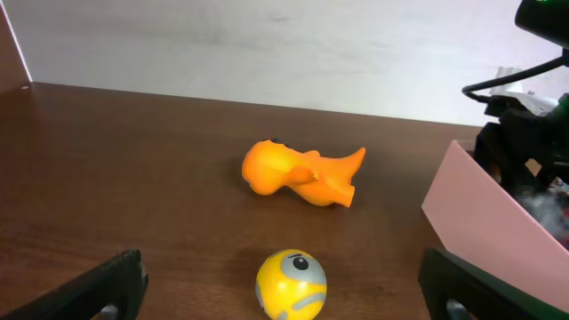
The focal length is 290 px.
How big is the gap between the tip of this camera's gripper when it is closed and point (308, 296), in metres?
0.14

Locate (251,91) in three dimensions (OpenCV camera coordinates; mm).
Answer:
(-73, -146, 607)

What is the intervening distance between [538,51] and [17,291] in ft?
2.72

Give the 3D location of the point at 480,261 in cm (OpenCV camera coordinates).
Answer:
(17.9, 9.3, 26.4)

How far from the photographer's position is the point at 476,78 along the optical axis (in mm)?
574

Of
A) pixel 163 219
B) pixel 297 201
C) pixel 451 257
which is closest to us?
pixel 451 257

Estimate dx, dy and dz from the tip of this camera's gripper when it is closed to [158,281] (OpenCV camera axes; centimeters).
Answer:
(-11.4, 7.5, 16.3)

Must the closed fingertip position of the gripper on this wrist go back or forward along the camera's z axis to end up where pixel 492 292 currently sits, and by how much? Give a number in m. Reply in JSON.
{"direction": "back", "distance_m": 0.031}

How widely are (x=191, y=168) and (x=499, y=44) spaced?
0.60m

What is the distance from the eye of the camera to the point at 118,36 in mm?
560

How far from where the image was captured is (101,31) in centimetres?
55.7

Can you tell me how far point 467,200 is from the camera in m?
0.28

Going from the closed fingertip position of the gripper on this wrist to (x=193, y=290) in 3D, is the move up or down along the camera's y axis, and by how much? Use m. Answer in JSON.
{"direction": "down", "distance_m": 0.081}

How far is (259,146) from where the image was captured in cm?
34.4

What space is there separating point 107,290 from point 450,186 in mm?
328

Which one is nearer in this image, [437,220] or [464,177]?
[464,177]

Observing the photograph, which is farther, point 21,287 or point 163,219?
point 163,219

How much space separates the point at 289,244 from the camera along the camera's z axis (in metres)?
0.31

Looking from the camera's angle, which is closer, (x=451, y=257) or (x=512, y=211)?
(x=451, y=257)

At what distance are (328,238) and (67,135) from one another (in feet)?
1.41

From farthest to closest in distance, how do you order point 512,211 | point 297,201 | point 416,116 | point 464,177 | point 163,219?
point 416,116, point 297,201, point 163,219, point 464,177, point 512,211

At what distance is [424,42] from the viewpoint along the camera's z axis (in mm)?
541

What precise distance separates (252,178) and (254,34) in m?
0.33

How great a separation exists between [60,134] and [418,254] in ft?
1.76

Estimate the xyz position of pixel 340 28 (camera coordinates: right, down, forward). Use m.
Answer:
(0.100, -0.246, 0.536)

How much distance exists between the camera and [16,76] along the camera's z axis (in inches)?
23.04

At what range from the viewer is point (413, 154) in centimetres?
49.6
